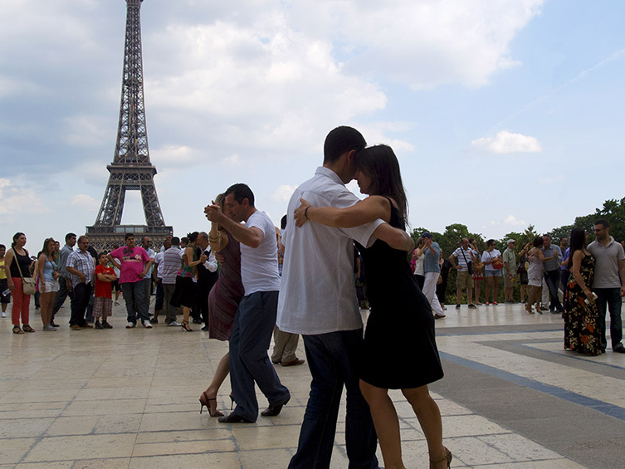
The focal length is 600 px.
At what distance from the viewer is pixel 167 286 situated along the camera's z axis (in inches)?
488

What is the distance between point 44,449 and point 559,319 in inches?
413

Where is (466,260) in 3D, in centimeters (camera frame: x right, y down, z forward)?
(365, 61, 1409)

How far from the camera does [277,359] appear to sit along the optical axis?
701 cm

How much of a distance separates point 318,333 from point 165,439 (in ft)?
5.38

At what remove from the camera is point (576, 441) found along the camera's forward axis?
141 inches

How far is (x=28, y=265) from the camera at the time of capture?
11139 mm

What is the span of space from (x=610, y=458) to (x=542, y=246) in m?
10.0

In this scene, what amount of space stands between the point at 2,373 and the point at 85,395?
1.75 meters

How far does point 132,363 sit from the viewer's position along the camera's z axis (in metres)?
7.10

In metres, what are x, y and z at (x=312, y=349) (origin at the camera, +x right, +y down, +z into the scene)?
(0.00, 0.56, 2.92)

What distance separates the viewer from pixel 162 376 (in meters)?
6.18

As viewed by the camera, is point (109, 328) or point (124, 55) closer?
point (109, 328)

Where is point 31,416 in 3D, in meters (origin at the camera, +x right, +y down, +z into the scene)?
(-2.09, 1.35, 4.49)

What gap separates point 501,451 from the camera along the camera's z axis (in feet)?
11.2

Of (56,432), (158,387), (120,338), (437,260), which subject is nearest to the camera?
(56,432)

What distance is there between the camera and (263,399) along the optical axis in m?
5.13

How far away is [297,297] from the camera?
2.91 metres

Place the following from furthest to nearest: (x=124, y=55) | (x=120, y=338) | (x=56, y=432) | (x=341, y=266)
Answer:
(x=124, y=55) > (x=120, y=338) > (x=56, y=432) > (x=341, y=266)

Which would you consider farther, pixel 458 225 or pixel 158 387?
pixel 458 225

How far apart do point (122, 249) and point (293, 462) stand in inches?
382

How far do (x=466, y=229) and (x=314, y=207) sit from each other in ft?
243
